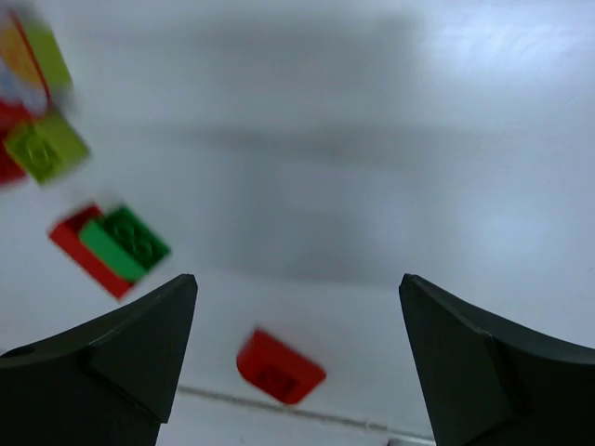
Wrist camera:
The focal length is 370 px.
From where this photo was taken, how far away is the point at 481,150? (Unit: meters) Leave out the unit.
0.189

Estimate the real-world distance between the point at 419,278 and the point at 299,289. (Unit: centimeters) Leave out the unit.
12.5

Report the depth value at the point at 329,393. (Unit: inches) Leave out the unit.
11.2

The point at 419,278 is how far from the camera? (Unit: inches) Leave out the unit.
5.3

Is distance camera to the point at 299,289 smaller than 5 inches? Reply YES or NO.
NO

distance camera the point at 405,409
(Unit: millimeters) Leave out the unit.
275

